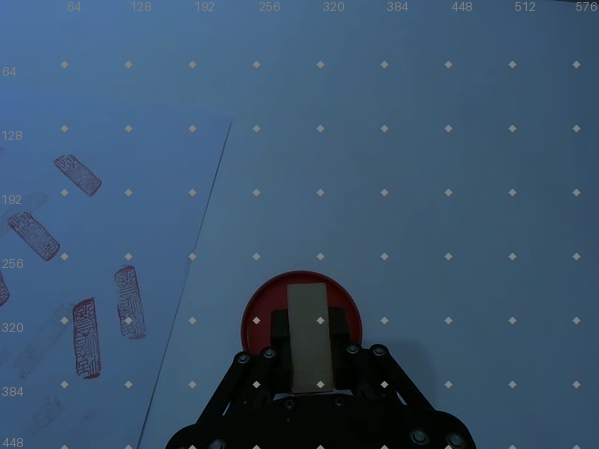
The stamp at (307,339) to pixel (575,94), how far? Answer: 283 millimeters
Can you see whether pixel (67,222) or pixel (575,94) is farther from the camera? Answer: pixel (575,94)
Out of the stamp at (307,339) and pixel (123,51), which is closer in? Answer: the stamp at (307,339)
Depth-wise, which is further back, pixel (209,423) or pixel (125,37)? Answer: pixel (125,37)
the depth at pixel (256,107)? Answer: 265 millimeters
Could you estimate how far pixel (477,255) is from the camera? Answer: 224 millimeters
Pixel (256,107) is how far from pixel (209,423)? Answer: 213 millimeters
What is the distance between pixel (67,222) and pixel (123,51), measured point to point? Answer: 145 millimeters
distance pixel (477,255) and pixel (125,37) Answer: 303 millimeters
